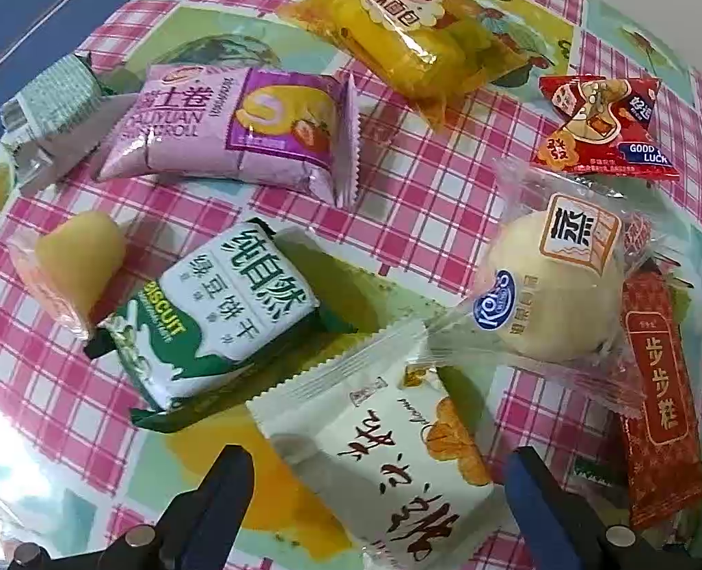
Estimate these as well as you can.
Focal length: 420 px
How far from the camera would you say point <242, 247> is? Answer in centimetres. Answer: Roughly 13.6 cm.
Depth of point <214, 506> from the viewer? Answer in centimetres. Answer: Roughly 7.6 cm.
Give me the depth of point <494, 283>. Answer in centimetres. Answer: Roughly 12.7 cm.
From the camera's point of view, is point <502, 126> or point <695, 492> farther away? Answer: Point <502, 126>.
